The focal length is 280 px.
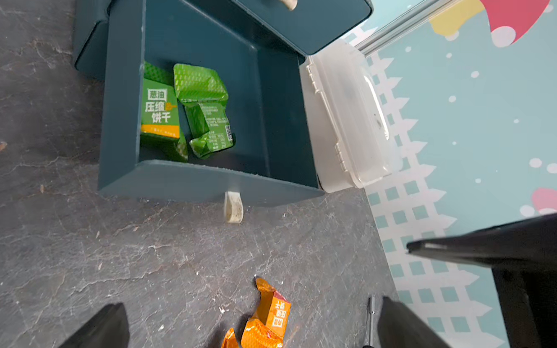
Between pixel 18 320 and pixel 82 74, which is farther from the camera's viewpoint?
pixel 82 74

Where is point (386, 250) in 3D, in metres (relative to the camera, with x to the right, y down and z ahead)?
(0.280, 0.189, 0.792)

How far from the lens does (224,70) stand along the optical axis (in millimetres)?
299

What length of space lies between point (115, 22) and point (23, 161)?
0.402 feet

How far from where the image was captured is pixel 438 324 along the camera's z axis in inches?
28.20

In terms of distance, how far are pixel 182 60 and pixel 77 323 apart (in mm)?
219

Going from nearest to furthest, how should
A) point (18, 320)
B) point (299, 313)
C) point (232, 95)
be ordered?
point (18, 320) → point (232, 95) → point (299, 313)

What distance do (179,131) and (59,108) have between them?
4.70 inches

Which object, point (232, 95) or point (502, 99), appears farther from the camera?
point (502, 99)

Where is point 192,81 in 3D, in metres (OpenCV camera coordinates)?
(-0.073, -0.073, 0.228)

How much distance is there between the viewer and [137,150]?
0.456 ft

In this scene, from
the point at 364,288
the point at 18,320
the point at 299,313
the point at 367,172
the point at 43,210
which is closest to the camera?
the point at 18,320

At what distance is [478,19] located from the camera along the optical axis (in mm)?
704

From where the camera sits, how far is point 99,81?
0.863 feet

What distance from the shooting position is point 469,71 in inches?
27.92

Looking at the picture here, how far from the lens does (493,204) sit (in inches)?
26.30

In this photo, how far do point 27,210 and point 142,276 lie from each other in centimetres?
10.3

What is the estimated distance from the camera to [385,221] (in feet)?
2.623

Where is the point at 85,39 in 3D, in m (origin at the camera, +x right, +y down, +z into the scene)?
(-0.164, -0.107, 0.218)

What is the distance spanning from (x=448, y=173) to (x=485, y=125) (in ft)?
0.403

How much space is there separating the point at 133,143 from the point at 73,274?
0.133 meters

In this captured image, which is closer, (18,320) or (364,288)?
(18,320)

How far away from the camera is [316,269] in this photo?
1.529ft
